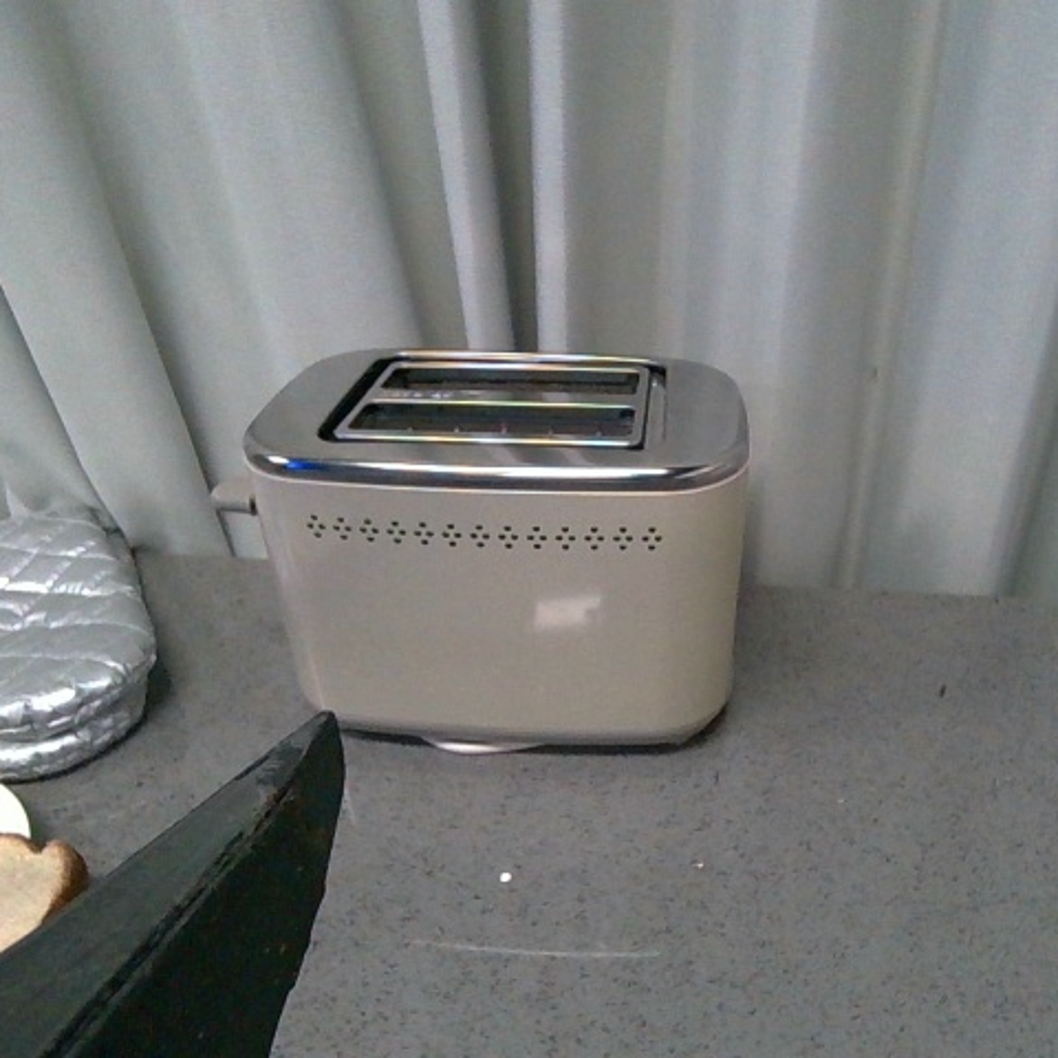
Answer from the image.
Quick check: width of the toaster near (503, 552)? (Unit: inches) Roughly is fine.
Approx. 9 inches

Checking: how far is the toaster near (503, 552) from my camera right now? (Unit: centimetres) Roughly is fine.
Approx. 41 centimetres

